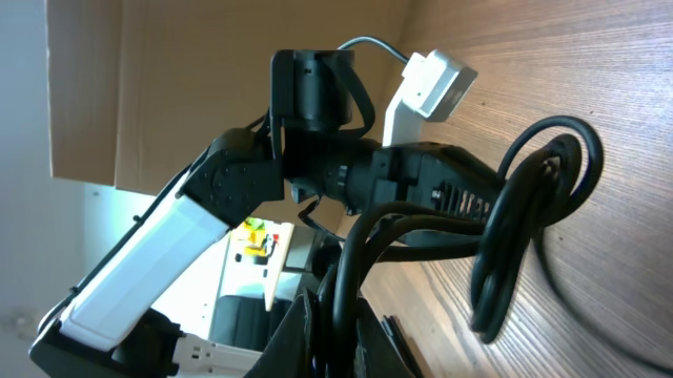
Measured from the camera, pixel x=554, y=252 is 13.6 in away.
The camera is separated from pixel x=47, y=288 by 100.1 in.
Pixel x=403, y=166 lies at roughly 9.1 in from the camera.
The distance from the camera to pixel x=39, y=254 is 96.5 in.
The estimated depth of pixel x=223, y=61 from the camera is 30.1 in.
